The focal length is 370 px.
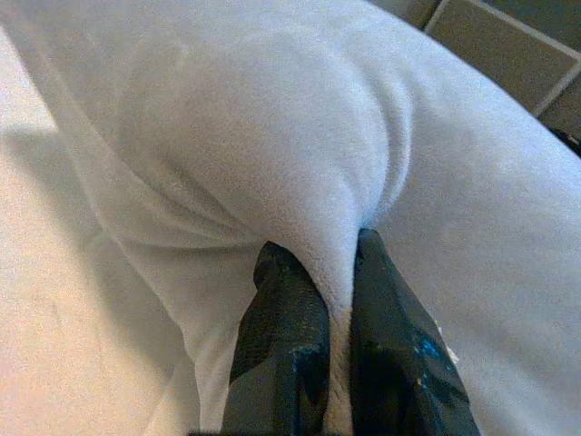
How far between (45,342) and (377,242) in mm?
214

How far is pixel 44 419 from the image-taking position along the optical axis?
18.4cm

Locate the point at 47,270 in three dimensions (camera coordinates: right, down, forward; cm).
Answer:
(-15.5, 3.2, 23.4)

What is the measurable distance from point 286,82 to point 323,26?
0.136 ft

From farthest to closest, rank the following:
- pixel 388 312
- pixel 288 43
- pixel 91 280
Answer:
1. pixel 91 280
2. pixel 288 43
3. pixel 388 312

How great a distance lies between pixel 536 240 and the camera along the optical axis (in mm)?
104

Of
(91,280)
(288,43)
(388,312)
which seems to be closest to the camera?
(388,312)

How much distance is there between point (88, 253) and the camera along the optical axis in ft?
0.826

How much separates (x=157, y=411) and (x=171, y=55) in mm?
187

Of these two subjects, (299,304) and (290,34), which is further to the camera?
(290,34)

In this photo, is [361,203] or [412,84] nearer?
[361,203]

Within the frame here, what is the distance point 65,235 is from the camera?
0.837 ft

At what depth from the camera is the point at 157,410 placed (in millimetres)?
205

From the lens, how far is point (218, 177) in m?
0.080

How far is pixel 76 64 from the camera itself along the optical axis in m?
0.138

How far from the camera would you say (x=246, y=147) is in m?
0.075

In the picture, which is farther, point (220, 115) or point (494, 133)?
point (494, 133)

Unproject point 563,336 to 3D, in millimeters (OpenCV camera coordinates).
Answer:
(68, 30, 94)

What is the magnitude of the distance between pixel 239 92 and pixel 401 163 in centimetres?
4.7

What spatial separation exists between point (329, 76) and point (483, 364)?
0.079 m

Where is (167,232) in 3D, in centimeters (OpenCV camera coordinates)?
(-3.9, 0.4, 11.7)

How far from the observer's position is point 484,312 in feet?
0.315

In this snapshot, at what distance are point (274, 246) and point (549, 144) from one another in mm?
99
